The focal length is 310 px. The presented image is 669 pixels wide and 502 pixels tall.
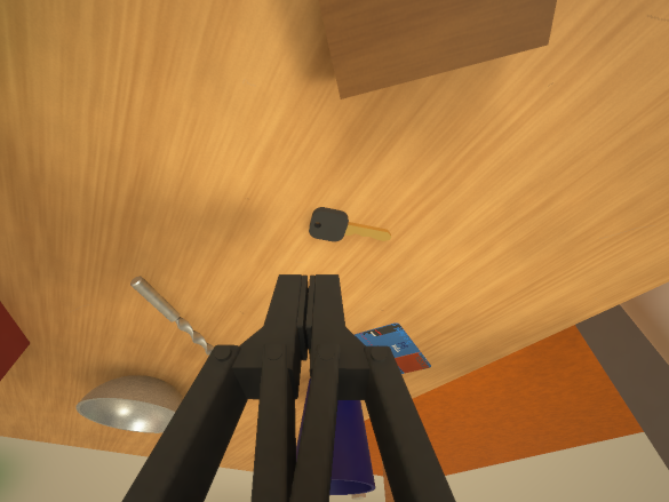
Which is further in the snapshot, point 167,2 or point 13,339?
point 13,339

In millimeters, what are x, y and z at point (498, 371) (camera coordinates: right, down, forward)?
(1191, 874, 2263)

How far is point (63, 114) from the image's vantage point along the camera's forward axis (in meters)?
0.13

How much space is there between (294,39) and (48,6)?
85mm

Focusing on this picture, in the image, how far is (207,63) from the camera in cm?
11.5

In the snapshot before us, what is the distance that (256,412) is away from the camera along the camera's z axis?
38.2cm

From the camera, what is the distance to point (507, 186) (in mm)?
153

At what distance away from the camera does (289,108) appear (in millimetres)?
127

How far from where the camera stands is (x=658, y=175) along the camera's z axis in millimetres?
148

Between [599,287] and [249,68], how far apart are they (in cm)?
24.8

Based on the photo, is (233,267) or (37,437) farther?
(37,437)

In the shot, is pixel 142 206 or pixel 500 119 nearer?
pixel 500 119

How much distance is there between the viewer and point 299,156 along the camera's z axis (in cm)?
14.2

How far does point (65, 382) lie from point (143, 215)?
28.9 cm

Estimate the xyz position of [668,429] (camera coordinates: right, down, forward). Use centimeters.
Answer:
(116.2, 62.0, 109.3)

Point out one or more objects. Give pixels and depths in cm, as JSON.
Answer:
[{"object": "card", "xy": [398, 344], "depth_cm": 26.1}, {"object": "bowl", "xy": [132, 411], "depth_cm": 33.7}, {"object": "key", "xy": [341, 226], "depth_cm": 16.7}, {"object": "block", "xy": [429, 22], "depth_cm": 8.7}]

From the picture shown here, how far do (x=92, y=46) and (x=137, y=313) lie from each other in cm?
18.5

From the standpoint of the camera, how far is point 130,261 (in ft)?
0.63
